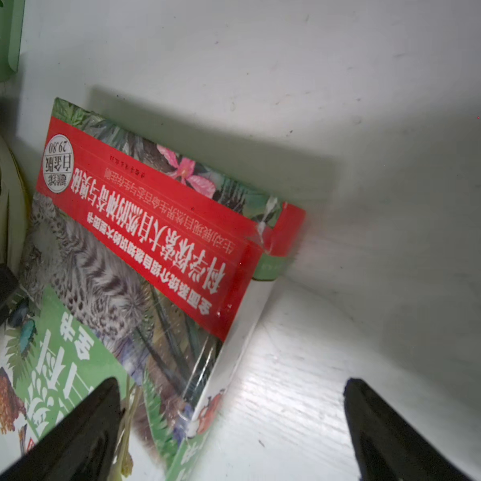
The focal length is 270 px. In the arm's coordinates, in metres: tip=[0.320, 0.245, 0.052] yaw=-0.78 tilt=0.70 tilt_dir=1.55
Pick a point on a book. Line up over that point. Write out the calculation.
Book: pixel (156, 249)
Spot straight below the gripper: (277, 349)
Offset right in the picture ~ -0.049 m
Offset up in the picture ~ 0.047 m
Picture right, in the arm's axes = (cos(yaw), sin(yaw)) = (cos(-0.78), sin(-0.78)) = (0.711, -0.703)
Picture up, in the arm's axes = (-sin(yaw), cos(yaw)) = (0.703, 0.711)
Move = offset right * picture right + offset up * picture up = -0.049 * (0.711, -0.703) + 0.047 * (0.703, 0.711) = (-0.002, 0.068) m
New position = tip + move = (0.320, 0.245) + (-0.002, 0.068) = (0.318, 0.313) m
Distance to move = sqrt((-0.002)**2 + 0.068**2) = 0.068 m
Lined up before moving (within 0.02 m)? 0.068 >= 0.02, so no
